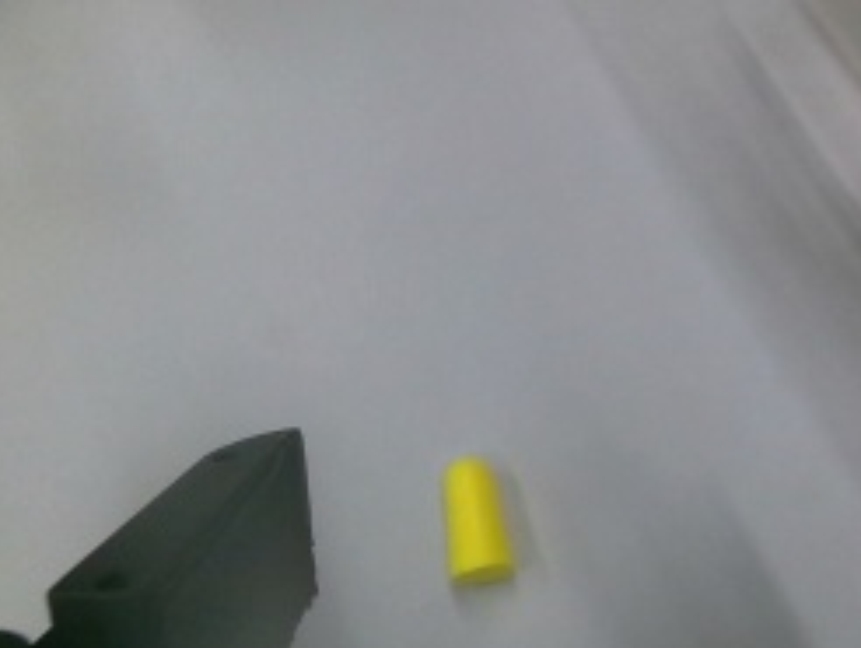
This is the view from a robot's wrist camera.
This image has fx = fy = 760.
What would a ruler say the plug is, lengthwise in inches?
1.0 in
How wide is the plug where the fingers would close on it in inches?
0.4 in
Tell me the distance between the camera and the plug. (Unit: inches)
5.8 in
